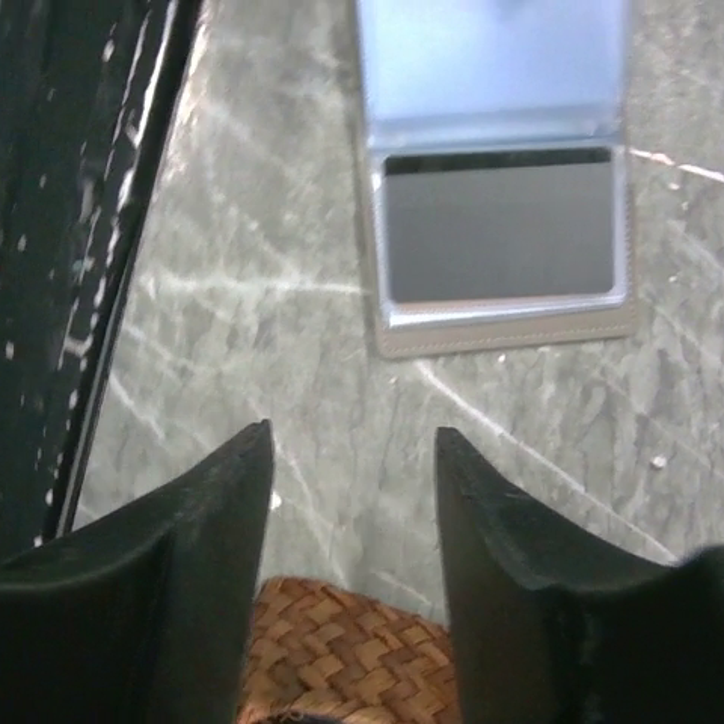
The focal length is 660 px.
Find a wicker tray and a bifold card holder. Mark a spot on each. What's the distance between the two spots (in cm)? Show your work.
Wicker tray: pixel (347, 656), depth ≈ 21.9 cm
Bifold card holder: pixel (493, 214), depth ≈ 24.8 cm
Difference across the image ≈ 16.4 cm
Depth difference = 24.8 − 21.9 = 2.9 cm
Straight-line distance = √(difference across the image² + depth difference²) = √(16.4² + 2.9²) = 16.7 cm
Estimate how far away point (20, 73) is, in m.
0.238
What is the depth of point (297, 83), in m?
0.246
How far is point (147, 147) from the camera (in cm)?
24.5
